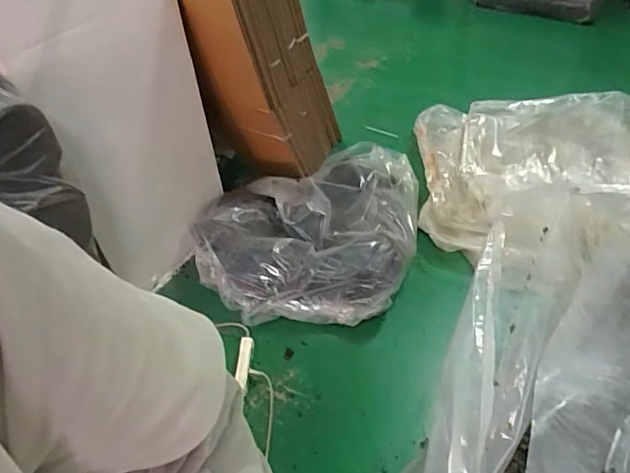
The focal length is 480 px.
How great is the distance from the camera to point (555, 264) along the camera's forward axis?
69.6 centimetres

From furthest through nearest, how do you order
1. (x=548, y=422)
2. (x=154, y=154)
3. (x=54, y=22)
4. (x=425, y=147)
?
(x=425, y=147) → (x=154, y=154) → (x=54, y=22) → (x=548, y=422)

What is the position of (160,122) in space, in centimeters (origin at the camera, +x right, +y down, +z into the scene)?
(-51.7, -38.4, 161.2)

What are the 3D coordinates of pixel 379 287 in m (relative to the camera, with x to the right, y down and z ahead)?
(0.180, 0.144, 1.352)

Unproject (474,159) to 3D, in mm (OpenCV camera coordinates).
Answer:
(601, -291, 1830)

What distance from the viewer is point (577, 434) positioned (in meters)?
0.55

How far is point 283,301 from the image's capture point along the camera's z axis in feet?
4.60

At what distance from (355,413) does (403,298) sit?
387mm

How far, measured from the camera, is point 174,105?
157.6cm

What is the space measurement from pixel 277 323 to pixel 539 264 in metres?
0.88

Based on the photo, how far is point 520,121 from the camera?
1.88 meters

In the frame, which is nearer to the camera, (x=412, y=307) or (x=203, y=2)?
(x=203, y=2)

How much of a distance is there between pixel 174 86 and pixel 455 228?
3.341 ft

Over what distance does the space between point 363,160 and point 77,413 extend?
1.64 meters

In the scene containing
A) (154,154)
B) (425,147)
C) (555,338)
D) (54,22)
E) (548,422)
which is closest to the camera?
(548,422)

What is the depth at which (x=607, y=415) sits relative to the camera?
1.855 feet

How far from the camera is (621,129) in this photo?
1.91m

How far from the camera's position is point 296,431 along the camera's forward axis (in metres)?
1.23

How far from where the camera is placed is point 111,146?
1.66m

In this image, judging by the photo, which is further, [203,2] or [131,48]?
[131,48]

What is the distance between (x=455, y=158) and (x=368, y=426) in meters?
1.07

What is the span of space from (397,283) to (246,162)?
787 mm

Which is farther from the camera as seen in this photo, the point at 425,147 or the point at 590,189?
the point at 425,147
